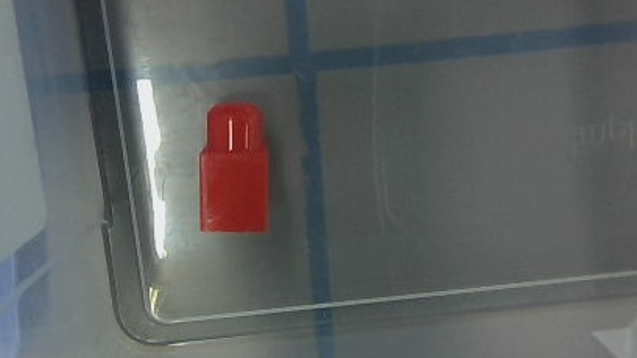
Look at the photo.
**Guess the length of the red block @ (234, 157). Report lengths in metres.**
~0.058 meters.

**Width of the red block @ (234, 157) please. Report lengths in metres.**
~0.030 meters.

